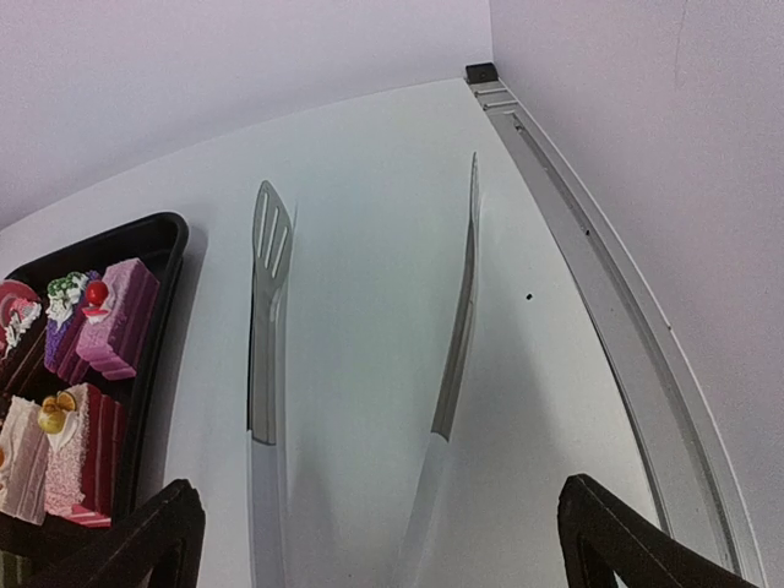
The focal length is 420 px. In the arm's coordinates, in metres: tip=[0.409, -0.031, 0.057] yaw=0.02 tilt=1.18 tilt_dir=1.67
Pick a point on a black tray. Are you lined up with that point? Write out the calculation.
Black tray: pixel (161, 234)
Going straight down, the gripper lands at: (410, 539)
Offset right in the picture ≈ -0.164 m
Offset up in the picture ≈ 0.186 m
Picture right, in the arm's axes = (cos(yaw), sin(yaw)) = (cos(0.02), sin(0.02)) = (1.000, 0.020)
Picture up, in the arm's axes = (-sin(yaw), cos(yaw)) = (-0.020, 1.000)
Move = offset right × picture right + offset up × picture up = -0.164 × (1.000, 0.020) + 0.186 × (-0.020, 1.000) = (-0.168, 0.183) m
Goal = tip + move = (0.409, -0.031) + (-0.168, 0.183) = (0.241, 0.152) m
Distance to move = √((-0.168)² + 0.183²) = 0.248 m
Lined up (within 0.02 m)? 0.248 ≥ 0.02, so no
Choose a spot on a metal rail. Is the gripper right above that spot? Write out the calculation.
Metal rail: pixel (613, 319)
Going straight down, the gripper lands at: (410, 539)
Offset right in the picture ≈ 0.108 m
Offset up in the picture ≈ 0.094 m
Picture right, in the arm's axes = (cos(yaw), sin(yaw)) = (cos(0.02), sin(0.02)) = (1.000, 0.020)
Picture up, in the arm's axes = (-sin(yaw), cos(yaw)) = (-0.020, 1.000)
Move = offset right × picture right + offset up × picture up = 0.108 × (1.000, 0.020) + 0.094 × (-0.020, 1.000) = (0.106, 0.096) m
Goal = tip + move = (0.409, -0.031) + (0.106, 0.096) = (0.515, 0.065) m
Distance to move = √(0.106² + 0.096²) = 0.143 m
Lined up (within 0.02 m)? 0.143 ≥ 0.02, so no
